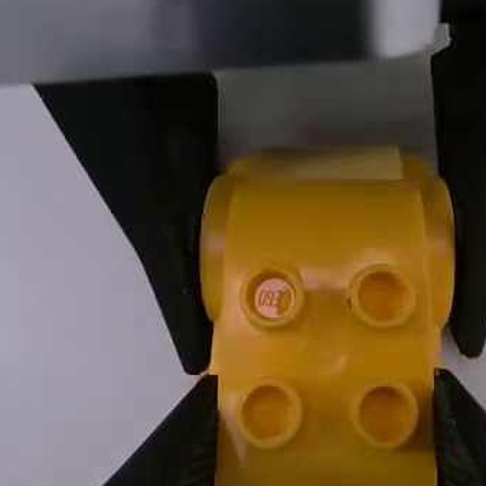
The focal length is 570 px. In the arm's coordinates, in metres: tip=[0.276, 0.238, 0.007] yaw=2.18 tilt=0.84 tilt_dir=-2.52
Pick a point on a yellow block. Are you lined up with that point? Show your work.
Yellow block: at (326, 261)
Where the gripper would land if lowered straight down: (324, 404)
Offset right in the image ≈ 0.001 m
Offset up in the image ≈ 0.020 m
Image right, in the arm's axes = (cos(yaw), sin(yaw)) = (cos(2.18), sin(2.18)) = (-0.572, 0.820)
Image up, in the arm's axes = (-sin(yaw), cos(yaw)) = (-0.820, -0.572)
Move = offset right * image right + offset up * image up = 0.001 * (-0.572, 0.820) + 0.020 * (-0.820, -0.572) = (-0.017, -0.011) m
New position = tip + move = (0.276, 0.238) + (-0.017, -0.011) = (0.259, 0.227) m
Distance to move = sqrt((-0.017)^2 + (-0.011)^2) = 0.02025 m
Lined up (within 0.02 m)? 0.02025 >= 0.02, so no
